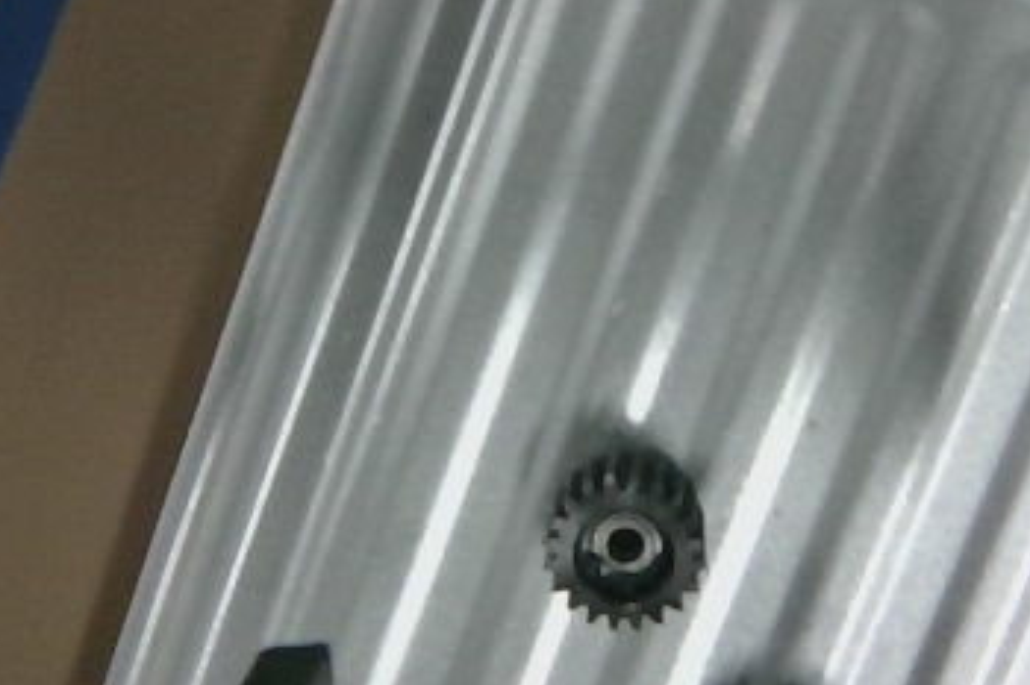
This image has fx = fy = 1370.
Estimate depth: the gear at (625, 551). ~182 millimetres
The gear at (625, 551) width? ~21 millimetres
